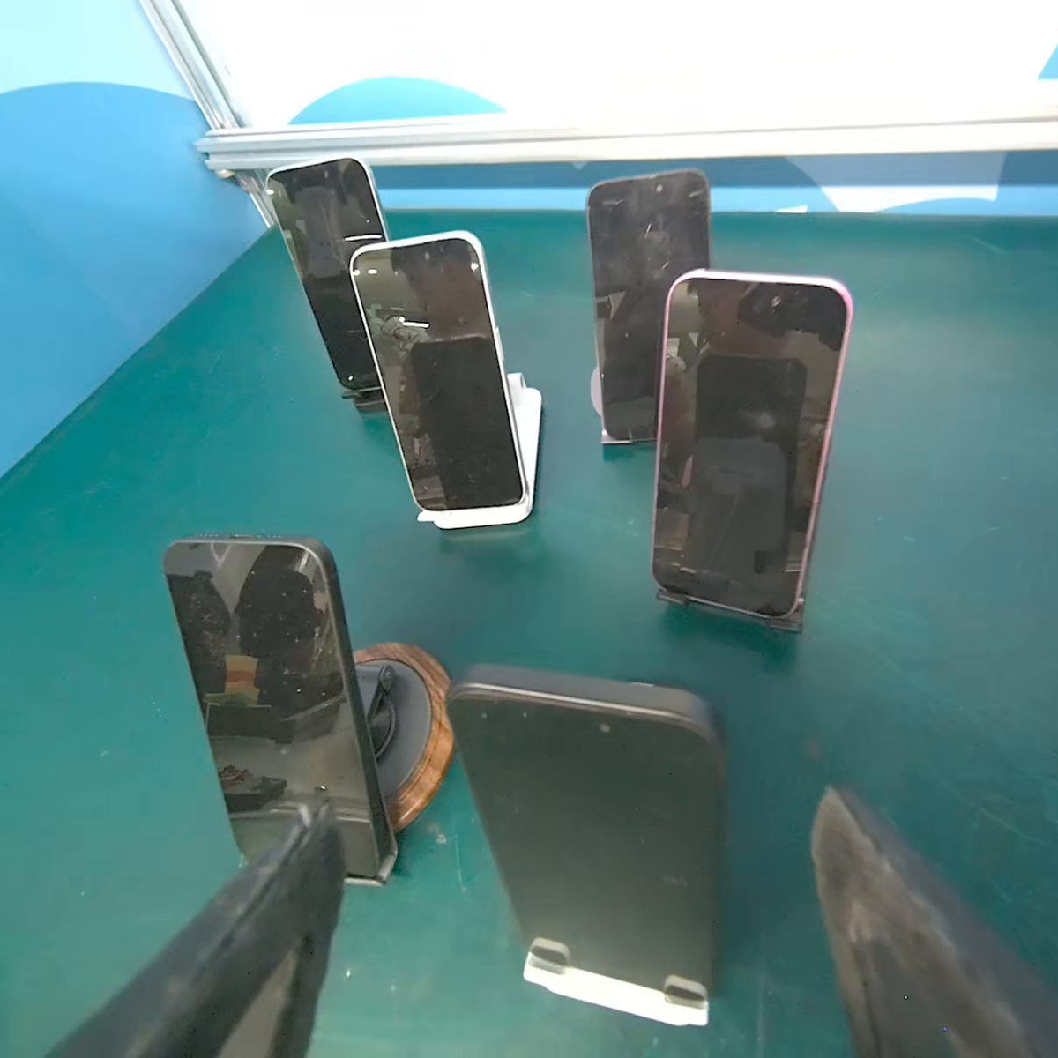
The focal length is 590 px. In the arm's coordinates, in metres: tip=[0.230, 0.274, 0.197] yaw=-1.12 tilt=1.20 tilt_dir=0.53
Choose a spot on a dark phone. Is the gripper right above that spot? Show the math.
Dark phone: at (591, 861)
Going straight down, the gripper lands at: (645, 940)
Error right in the picture ~ -0.011 m
Error up in the picture ~ 0.016 m
Picture right, in the arm's axes = (cos(yaw), sin(yaw)) = (cos(-1.12), sin(-1.12)) = (0.436, -0.900)
Picture up, in the arm's axes = (-sin(yaw), cos(yaw)) = (0.900, 0.436)
Move = error right * picture right + error up * picture up = -0.011 * (0.436, -0.900) + 0.016 * (0.900, 0.436) = (0.010, 0.017) m
Goal = tip + move = (0.230, 0.274) + (0.010, 0.017) = (0.240, 0.291) m
Length of the move = sqrt(0.010**2 + 0.017**2) = 0.01972 m
Lined up (within 0.02 m)? 0.01972 < 0.02, so yes
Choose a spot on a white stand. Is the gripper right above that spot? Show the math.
White stand: at (617, 994)
Going straight down, the gripper lands at: (645, 940)
Error right in the picture ~ -0.016 m
Error up in the picture ~ -0.010 m
Picture right, in the arm's axes = (cos(yaw), sin(yaw)) = (cos(-1.12), sin(-1.12)) = (0.436, -0.900)
Picture up, in the arm's axes = (-sin(yaw), cos(yaw)) = (0.900, 0.436)
Move = error right * picture right + error up * picture up = -0.016 * (0.436, -0.900) + (-0.010) * (0.900, 0.436) = (-0.016, 0.010) m
Goal = tip + move = (0.230, 0.274) + (-0.016, 0.010) = (0.214, 0.284) m
Length of the move = sqrt((-0.016)**2 + 0.010**2) = 0.019 m
Lined up (within 0.02 m)? 0.019 < 0.02, so yes
